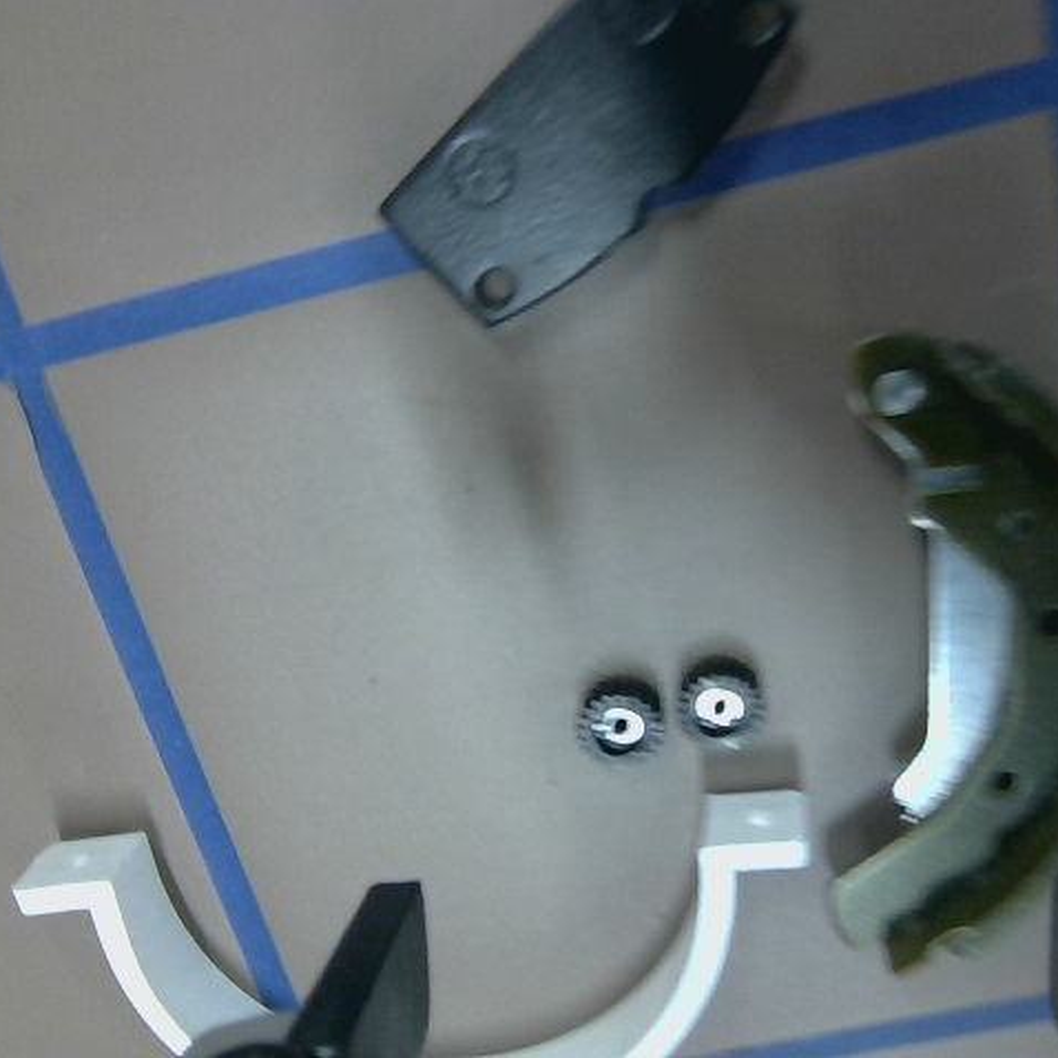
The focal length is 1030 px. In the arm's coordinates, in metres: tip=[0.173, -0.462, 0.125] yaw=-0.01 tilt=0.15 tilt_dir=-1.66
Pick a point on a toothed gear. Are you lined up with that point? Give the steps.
Toothed gear: pixel (618, 720)
Spot straight below the gripper: (709, 663)
Error right in the picture ≈ -0.023 m
Error up in the picture ≈ -0.016 m
Picture right, in the arm's axes = (cos(yaw), sin(yaw)) = (cos(-0.01), sin(-0.01)) = (1.000, -0.010)
Picture up, in the arm's axes = (-sin(yaw), cos(yaw)) = (0.010, 1.000)
Move = error right × picture right + error up × picture up = -0.023 × (1.000, -0.010) + (-0.016) × (0.010, 1.000) = (-0.023, -0.016) m
Target = tip + move = (0.173, -0.462) + (-0.023, -0.016) = (0.150, -0.478) m
Length of the move = √((-0.023)² + (-0.016)²) = 0.028 m
Lined up (within 0.02 m)? 0.028 ≥ 0.02, so no
